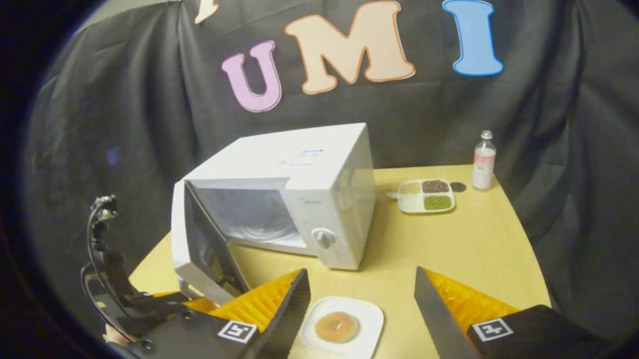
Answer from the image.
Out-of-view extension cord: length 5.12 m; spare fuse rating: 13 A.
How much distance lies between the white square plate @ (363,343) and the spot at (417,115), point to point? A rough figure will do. 67 centimetres
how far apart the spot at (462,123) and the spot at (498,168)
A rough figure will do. 23 centimetres
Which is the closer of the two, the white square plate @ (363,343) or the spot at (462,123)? the white square plate @ (363,343)
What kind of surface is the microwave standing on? A yellowish tabletop
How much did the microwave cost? The photo can't tell us that.
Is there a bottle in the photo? Yes, there is.
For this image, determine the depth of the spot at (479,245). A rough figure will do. 37 centimetres
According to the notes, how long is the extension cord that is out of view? The extension cord is 5.12 m long.
